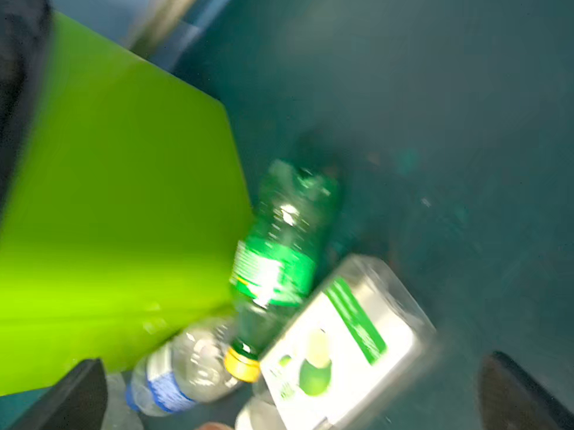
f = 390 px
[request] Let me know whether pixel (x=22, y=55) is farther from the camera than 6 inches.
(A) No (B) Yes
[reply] (B) Yes
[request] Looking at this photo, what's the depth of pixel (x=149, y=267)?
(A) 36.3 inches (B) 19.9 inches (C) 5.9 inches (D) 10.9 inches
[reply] (D) 10.9 inches
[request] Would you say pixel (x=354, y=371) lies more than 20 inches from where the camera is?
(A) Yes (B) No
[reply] (B) No
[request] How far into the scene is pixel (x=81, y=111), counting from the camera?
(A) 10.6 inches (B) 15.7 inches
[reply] (A) 10.6 inches
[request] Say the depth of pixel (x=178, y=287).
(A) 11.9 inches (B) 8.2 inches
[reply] (A) 11.9 inches
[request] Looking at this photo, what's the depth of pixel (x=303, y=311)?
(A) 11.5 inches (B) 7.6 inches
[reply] (A) 11.5 inches
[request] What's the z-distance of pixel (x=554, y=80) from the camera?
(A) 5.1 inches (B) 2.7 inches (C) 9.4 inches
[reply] (C) 9.4 inches
